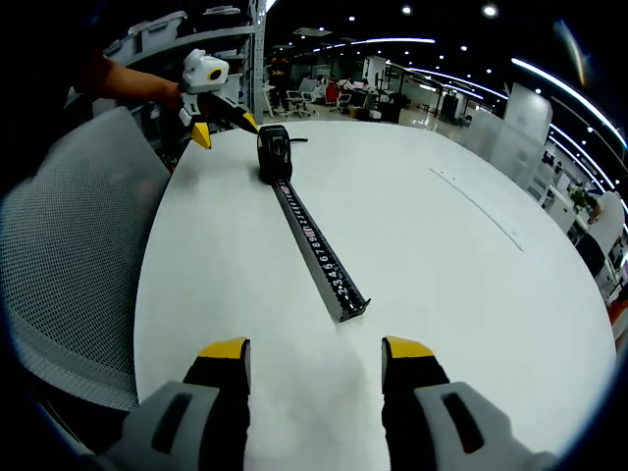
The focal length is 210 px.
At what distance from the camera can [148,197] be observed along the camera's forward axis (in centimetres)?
27.1

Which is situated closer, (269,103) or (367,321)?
(367,321)

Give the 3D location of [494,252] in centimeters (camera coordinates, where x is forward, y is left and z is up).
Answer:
(24.8, -28.7, -1.7)

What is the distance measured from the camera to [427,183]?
37.4cm

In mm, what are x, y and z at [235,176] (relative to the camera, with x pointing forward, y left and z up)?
(336, 145, 118)

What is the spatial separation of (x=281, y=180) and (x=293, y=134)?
0.30 m

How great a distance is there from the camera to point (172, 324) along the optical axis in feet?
0.48

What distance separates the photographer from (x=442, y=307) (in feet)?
0.59

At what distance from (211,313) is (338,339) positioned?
0.374ft

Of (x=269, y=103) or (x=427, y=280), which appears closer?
(x=427, y=280)

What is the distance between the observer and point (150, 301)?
158 millimetres

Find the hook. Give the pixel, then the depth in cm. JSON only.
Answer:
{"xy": [353, 309], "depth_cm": 15.9}

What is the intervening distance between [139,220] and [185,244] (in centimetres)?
13.0

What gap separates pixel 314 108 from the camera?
4353mm

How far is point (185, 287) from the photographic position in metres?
0.18

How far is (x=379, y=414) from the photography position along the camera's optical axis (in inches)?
4.43

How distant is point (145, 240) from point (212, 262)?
0.16m

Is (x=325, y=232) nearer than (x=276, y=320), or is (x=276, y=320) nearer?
(x=276, y=320)

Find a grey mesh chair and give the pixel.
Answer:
(73,265)
